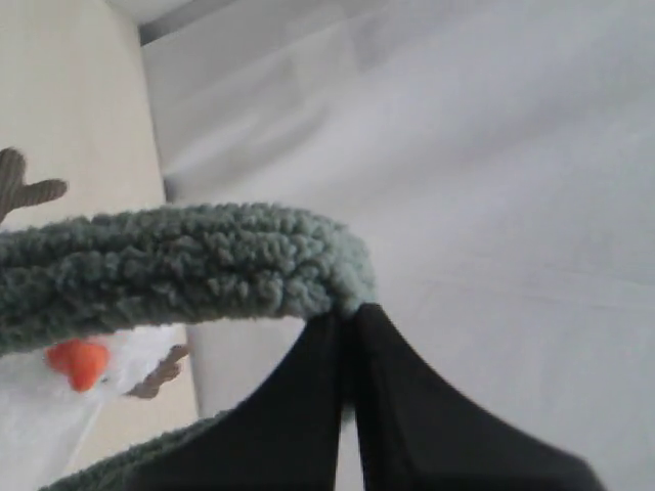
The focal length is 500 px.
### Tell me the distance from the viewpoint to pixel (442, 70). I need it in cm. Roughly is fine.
Close to 58 centimeters.

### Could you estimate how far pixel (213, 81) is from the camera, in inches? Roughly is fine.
I'd estimate 27 inches.

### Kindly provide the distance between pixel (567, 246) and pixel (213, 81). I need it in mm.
Approximately 484 millimeters.

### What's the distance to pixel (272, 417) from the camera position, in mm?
It's roughly 70 millimeters from the lens.

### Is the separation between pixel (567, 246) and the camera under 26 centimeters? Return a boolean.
False

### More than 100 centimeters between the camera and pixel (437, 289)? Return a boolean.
False

